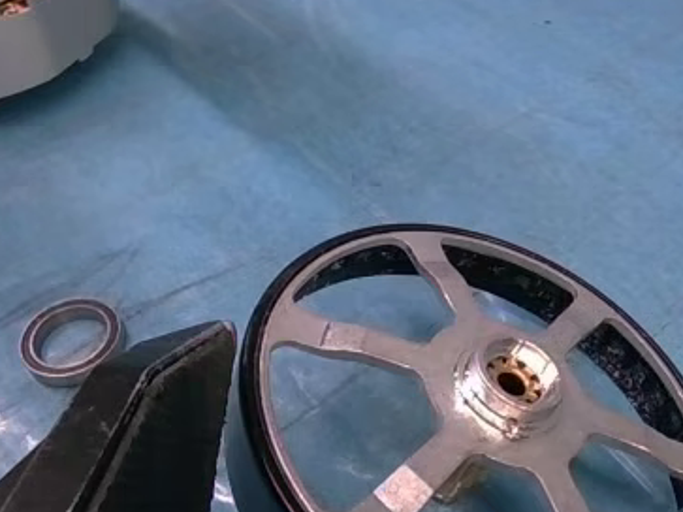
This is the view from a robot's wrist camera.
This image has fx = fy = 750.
Operator: Let me know the depth of point 371,388.
Robot: 15.5 cm
Operator: Say the depth of point 471,452.
Robot: 11.2 cm
Operator: If I'm looking through this camera, how far away is point 64,102?
Robot: 22.6 cm
Operator: Give me the depth of point 253,46.
Robot: 24.8 cm
